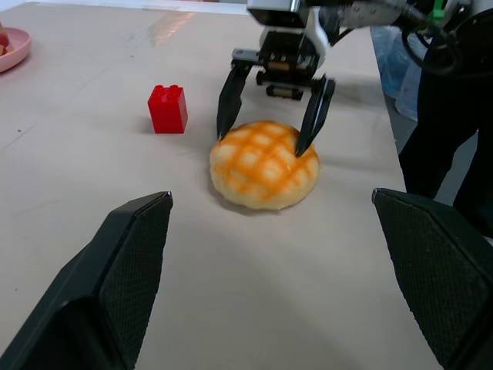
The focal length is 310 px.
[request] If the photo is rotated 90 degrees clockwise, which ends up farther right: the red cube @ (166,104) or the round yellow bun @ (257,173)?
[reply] The red cube.
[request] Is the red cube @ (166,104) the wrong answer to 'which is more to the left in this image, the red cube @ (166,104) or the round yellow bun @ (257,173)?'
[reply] No.
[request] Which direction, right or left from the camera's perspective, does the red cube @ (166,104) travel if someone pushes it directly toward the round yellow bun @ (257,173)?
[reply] Right.
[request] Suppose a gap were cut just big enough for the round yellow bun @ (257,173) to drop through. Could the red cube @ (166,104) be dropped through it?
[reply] Yes.
